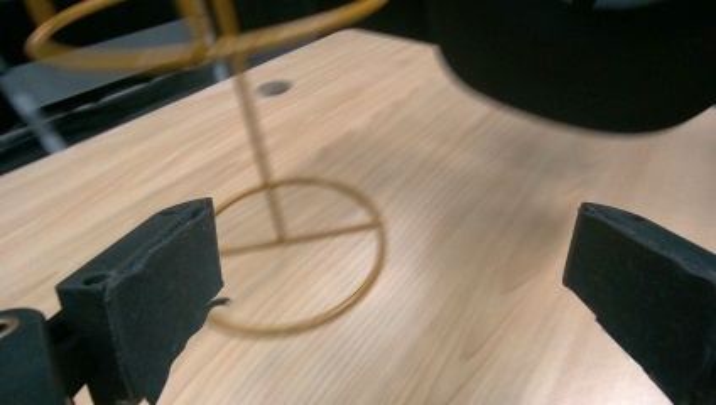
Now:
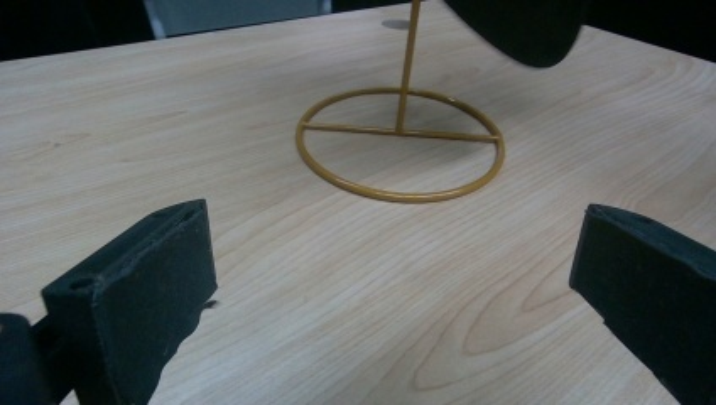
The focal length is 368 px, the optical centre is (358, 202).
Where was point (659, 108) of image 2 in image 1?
[513, 142]
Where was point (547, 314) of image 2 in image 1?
out of view
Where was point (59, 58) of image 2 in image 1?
out of view
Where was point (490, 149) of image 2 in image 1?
[372, 237]
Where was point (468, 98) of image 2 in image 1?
[347, 174]
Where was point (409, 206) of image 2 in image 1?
[303, 335]
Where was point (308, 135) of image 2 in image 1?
hidden
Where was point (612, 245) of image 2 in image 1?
on the gripper
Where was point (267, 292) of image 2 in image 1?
out of view
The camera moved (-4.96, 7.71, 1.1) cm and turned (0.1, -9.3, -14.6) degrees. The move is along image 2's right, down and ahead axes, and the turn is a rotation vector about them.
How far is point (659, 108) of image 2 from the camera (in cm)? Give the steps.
Match in image 1: (513, 142)
Lens distortion: small
Corrected for the turn = (513, 142) rotated by (-0.1, 9.3, 14.6) degrees = (600, 190)
Shift in y = 190 - 108 = 82 px
Pixels from centre = 190 - 202 = -12 px
Depth = (focal length * move down - pixels from centre * move ahead) / shift = (368 * 7.71 - (-12) * 1.1) / 82 = (2837.28 - (-13.2)) / 82 = 2850.48 / 82 = 34.8 cm
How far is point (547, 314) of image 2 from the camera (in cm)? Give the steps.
Match in image 1: out of view, so can't triangulate
Depth by eye ≈ 17.4 cm
